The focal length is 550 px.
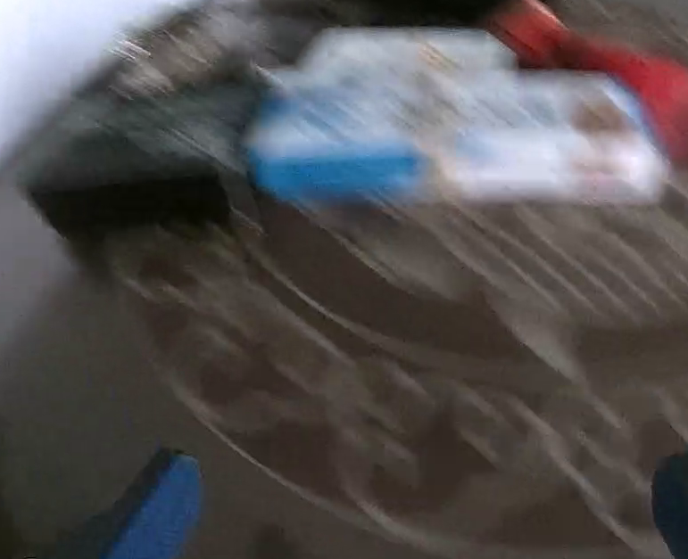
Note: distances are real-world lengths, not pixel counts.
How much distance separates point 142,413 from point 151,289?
4.2 centimetres

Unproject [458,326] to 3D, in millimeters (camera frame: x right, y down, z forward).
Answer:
(27, 11, 129)

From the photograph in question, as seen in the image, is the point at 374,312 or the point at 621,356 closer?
the point at 621,356

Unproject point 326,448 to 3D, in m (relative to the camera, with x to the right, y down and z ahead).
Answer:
(-0.004, 0.037, 0.116)

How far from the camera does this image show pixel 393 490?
10.7 centimetres

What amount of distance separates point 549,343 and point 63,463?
0.425ft

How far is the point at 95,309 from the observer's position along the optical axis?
0.16 m

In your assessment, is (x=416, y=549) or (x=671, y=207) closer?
(x=416, y=549)

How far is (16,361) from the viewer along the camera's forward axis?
0.16m

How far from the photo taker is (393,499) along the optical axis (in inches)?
4.16

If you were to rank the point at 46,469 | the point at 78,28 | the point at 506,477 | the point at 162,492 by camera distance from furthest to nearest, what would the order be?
the point at 78,28, the point at 46,469, the point at 506,477, the point at 162,492

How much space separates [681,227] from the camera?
13.3cm

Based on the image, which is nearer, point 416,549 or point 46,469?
point 416,549

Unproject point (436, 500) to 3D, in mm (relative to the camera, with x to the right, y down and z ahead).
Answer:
(18, 45, 104)

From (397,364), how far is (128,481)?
73mm

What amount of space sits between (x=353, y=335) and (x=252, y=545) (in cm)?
5.5

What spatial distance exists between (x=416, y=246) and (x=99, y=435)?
0.10m

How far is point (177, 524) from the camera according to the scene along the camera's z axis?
0.280 feet

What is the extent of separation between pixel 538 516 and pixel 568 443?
17 mm

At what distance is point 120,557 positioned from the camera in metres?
0.07

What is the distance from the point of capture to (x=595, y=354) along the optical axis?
116 mm

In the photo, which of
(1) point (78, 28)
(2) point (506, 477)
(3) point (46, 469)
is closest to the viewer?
(2) point (506, 477)

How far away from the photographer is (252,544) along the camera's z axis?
10.6 cm
